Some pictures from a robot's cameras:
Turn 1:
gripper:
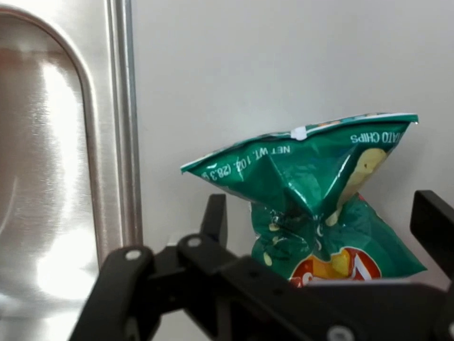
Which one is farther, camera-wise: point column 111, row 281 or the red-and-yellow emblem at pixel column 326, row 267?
The red-and-yellow emblem at pixel column 326, row 267.
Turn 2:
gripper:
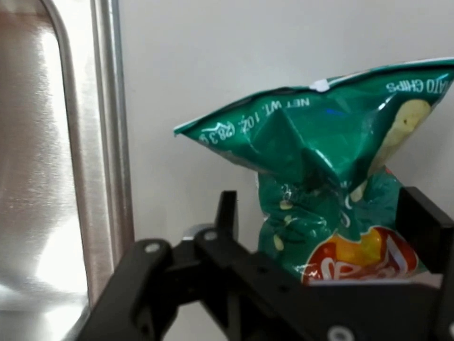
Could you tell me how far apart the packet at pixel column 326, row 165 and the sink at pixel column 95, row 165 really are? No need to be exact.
147 millimeters.
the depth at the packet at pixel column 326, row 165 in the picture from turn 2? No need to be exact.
132 millimeters.
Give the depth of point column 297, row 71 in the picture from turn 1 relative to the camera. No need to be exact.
219 millimeters.
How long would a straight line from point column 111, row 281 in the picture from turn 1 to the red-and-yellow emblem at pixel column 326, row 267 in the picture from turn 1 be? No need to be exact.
123 millimeters.
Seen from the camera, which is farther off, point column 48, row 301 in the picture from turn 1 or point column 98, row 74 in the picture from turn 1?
Point column 48, row 301 in the picture from turn 1.
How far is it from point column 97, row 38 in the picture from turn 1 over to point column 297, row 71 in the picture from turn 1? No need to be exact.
127 millimeters.
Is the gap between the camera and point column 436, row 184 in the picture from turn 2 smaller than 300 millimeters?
Yes.
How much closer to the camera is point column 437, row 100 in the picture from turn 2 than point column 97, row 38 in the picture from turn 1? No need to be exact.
85 millimeters.
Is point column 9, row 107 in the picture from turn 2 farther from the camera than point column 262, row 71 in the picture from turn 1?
Yes.
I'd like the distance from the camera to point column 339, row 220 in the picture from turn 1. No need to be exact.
210 millimeters.
